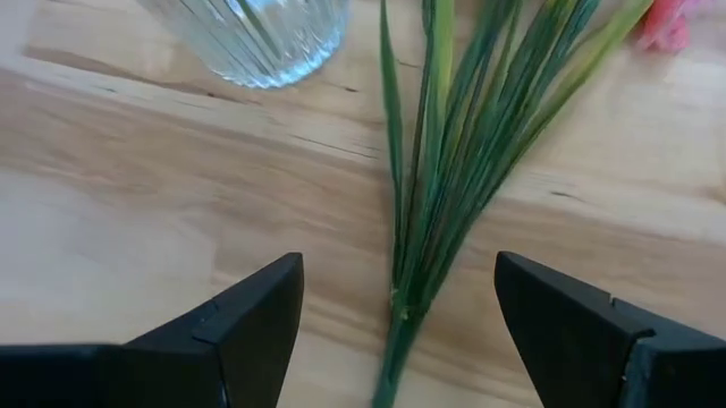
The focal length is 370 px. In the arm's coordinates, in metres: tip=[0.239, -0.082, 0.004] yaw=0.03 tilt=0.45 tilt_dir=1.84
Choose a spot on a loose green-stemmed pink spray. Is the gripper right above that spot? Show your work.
Loose green-stemmed pink spray: at (454, 147)
Where the gripper would land: (406, 264)
Gap right in the picture ≈ 0.015 m
Gap up in the picture ≈ 0.039 m
Picture right, in the arm's axes = (cos(yaw), sin(yaw)) = (cos(0.03), sin(0.03)) = (1.000, 0.030)
Picture up, in the arm's axes = (-sin(yaw), cos(yaw)) = (-0.030, 1.000)
Move = gap right × picture right + gap up × picture up = 0.015 × (1.000, 0.030) + 0.039 × (-0.030, 1.000) = (0.014, 0.039) m
Target = tip + move = (0.239, -0.082) + (0.014, 0.039) = (0.253, -0.043) m
Length of the move = √(0.014² + 0.039²) = 0.041 m
Lined up (within 0.02 m)? 0.041 ≥ 0.02, so no
